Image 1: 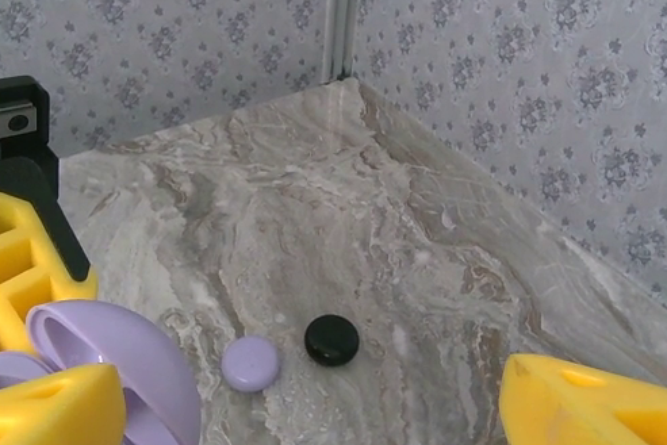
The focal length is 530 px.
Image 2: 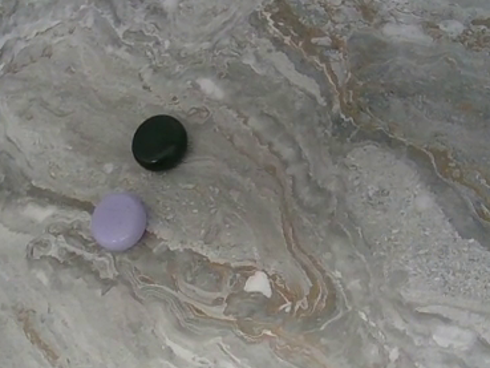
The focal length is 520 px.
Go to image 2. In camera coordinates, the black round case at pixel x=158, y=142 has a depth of 17.0 inches.
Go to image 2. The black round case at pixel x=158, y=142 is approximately 1.9 inches in width.
